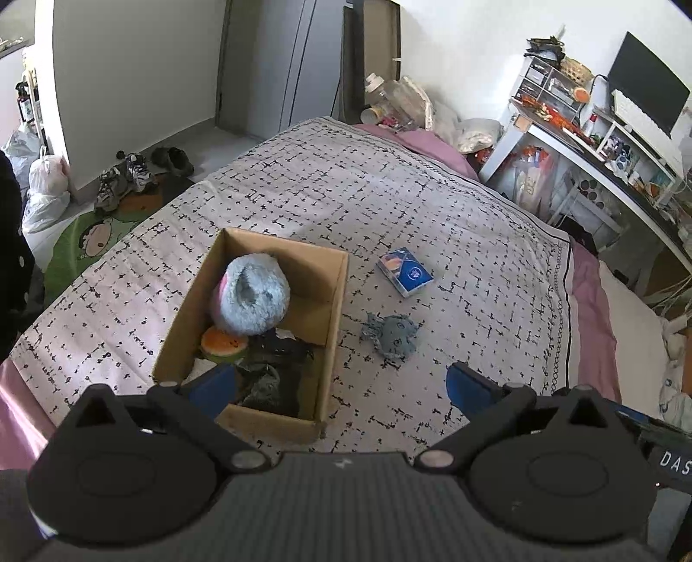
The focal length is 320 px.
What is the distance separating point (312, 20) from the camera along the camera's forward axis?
1026mm

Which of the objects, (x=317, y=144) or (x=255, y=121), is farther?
(x=255, y=121)

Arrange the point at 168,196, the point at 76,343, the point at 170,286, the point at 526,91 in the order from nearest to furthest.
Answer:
the point at 76,343 → the point at 170,286 → the point at 526,91 → the point at 168,196

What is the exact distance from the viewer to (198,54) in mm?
1162

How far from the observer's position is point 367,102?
2.973 ft

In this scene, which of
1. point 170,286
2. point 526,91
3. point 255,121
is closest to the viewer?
point 170,286

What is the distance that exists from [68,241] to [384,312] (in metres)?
1.222

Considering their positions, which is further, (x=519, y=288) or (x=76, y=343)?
(x=519, y=288)

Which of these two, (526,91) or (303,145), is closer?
(303,145)

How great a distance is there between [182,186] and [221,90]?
72.0 cm

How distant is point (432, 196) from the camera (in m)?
0.663

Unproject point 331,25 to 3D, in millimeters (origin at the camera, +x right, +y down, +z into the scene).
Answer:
(-46, -1107, 1019)

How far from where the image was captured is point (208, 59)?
123.3 cm

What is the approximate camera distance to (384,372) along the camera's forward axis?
37.7 centimetres

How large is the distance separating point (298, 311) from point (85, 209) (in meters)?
1.234

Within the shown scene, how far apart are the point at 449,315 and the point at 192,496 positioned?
444 mm

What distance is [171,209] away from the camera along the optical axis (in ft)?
1.529

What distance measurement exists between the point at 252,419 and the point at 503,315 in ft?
1.355

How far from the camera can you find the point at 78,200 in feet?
3.238

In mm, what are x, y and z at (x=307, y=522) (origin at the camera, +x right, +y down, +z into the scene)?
(-6, 39, 43)

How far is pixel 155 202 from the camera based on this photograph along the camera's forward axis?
1.101 metres

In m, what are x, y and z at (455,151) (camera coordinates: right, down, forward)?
(0.333, -0.401, 0.846)

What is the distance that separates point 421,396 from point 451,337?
0.108 m
